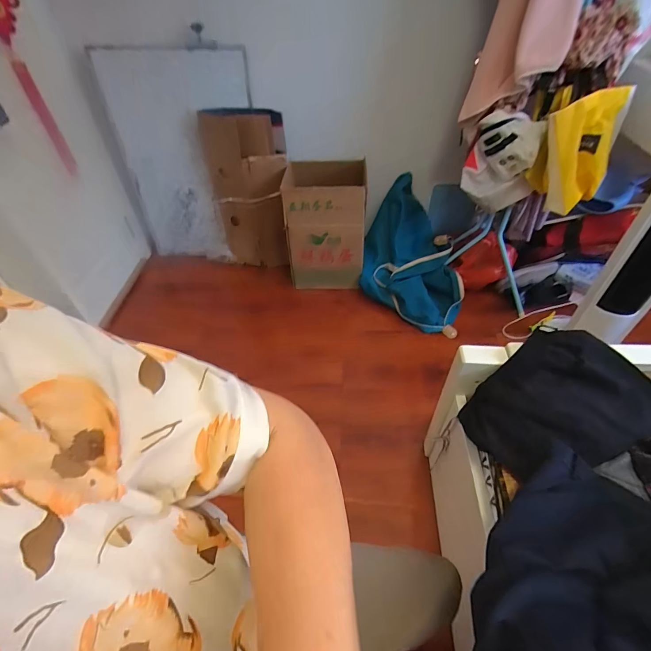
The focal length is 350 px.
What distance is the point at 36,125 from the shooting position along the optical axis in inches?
55.62

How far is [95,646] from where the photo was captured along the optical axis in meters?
0.188

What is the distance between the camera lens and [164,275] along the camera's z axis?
184.3 centimetres

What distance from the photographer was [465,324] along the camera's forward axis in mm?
1423

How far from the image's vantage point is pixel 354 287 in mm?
1595

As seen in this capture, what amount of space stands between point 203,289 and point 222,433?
5.145ft

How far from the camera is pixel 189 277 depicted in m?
1.799

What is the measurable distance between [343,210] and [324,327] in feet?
1.537

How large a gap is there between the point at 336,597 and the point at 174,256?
2.000 metres

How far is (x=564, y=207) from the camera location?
1.238 meters

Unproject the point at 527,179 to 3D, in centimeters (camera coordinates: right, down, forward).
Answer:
(68.9, -49.7, 120.4)

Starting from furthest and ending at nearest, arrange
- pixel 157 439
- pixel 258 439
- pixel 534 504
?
pixel 534 504, pixel 258 439, pixel 157 439

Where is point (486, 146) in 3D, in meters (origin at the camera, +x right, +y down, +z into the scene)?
(0.530, -0.592, 1.167)

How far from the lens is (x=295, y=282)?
1622mm

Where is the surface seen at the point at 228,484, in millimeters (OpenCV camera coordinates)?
(-68, 113, 251)

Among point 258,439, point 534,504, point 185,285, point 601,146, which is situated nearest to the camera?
point 258,439

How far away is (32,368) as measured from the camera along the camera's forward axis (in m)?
0.176

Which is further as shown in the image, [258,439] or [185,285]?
[185,285]

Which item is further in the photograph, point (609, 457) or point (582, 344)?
point (582, 344)

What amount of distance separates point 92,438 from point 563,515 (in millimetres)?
636

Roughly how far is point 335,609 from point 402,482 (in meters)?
0.928

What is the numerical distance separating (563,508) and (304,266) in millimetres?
1228
